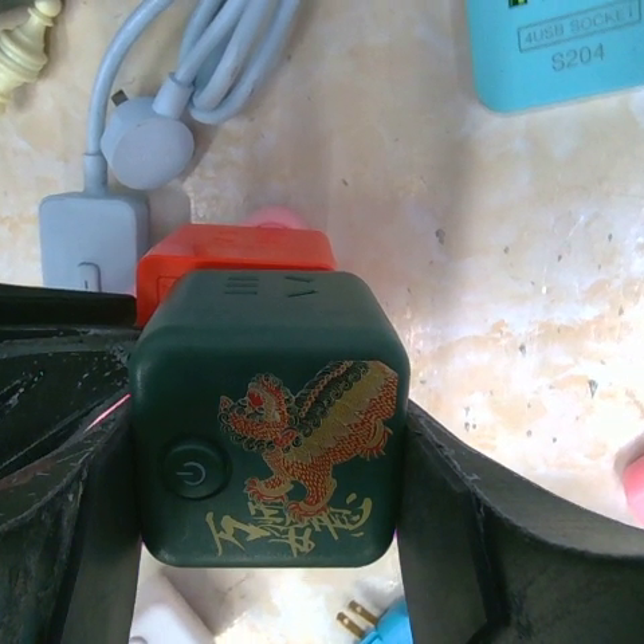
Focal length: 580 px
Operator: In a horizontally flipped copy of this photo, is the dark green cube plug to the right or left of the teal power strip?
Options: right | left
Robot: right
Operator: If you were aiming the camera, would you swing it right or left to put the teal power strip dead centre?
Options: left | right
Robot: right
Operator: If a depth map placed the teal power strip at the distance where the dark green cube plug really is, would the mapped distance for the teal power strip be too high or too low?
Options: too high | too low
Robot: too low
Operator: If the camera focused exactly on the teal power strip, would the dark green cube plug be blurred because it lies behind the focus or in front of the focus?
Options: behind the focus | in front of the focus
Robot: in front of the focus
